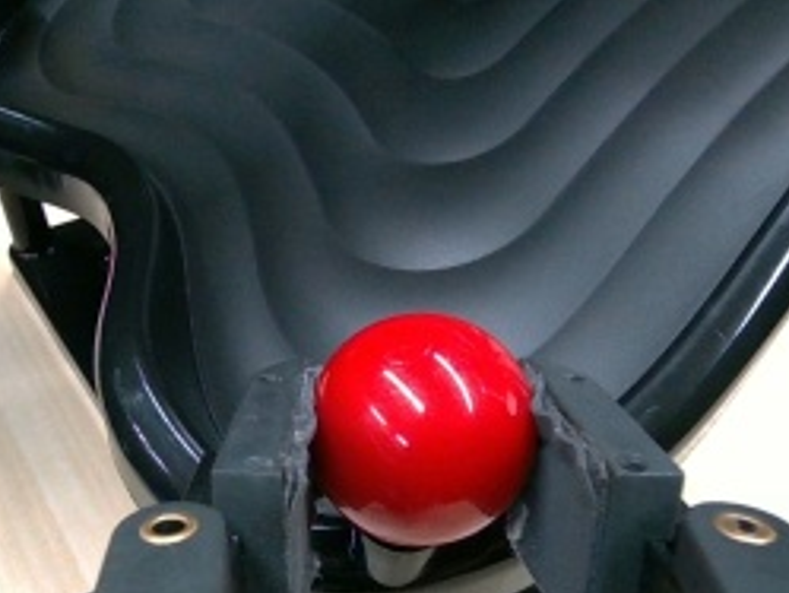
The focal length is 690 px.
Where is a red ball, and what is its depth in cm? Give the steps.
Pixel: (426, 432)
Edge pixels: (424, 315), (424, 543)
Size in the image = 543 − 315 = 228 px
True size ≈ 3.0 cm
Depth = focal length × true size ÷ size in the image = 690 × 3.0 ÷ 228 = 9.1 cm
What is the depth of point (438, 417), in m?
0.085
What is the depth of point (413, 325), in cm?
9.4
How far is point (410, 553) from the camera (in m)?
0.098
